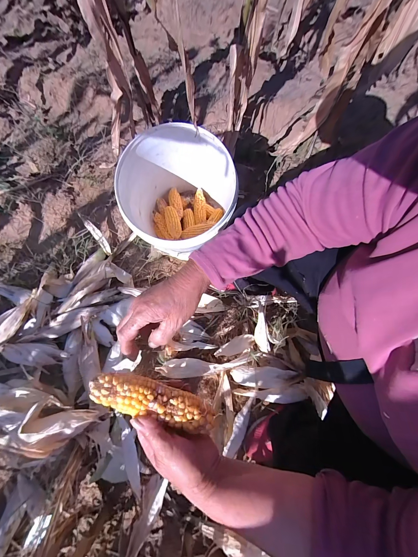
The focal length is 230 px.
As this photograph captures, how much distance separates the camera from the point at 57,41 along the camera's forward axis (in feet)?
4.206

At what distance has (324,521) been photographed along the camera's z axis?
24.5cm

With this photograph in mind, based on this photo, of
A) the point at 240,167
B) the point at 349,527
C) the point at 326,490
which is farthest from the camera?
the point at 240,167

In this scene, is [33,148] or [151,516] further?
[33,148]

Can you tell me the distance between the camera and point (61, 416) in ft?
1.947

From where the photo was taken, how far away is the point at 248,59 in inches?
31.49

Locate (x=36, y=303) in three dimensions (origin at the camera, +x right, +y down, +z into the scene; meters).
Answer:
(-0.550, 0.080, 0.737)

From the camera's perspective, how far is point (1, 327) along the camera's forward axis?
2.420 ft

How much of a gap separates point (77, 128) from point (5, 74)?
414 mm

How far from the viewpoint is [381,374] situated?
0.916ft

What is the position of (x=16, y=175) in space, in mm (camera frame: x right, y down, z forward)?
(-822, -442, 991)

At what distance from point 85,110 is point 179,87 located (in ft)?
1.621

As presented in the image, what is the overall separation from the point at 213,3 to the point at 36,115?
133.8cm

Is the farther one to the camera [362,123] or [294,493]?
[362,123]

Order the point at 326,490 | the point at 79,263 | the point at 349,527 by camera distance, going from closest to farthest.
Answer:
the point at 349,527 → the point at 326,490 → the point at 79,263

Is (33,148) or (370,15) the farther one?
(33,148)

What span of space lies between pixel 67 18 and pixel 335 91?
5.145 feet

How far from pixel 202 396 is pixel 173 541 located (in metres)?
0.385

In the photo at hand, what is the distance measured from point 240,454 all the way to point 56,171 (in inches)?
50.22

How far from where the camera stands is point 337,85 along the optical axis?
2.396 ft

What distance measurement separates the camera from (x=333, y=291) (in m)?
0.367

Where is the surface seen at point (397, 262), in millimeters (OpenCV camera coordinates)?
(179, -15, 220)

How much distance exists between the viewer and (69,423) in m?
0.572
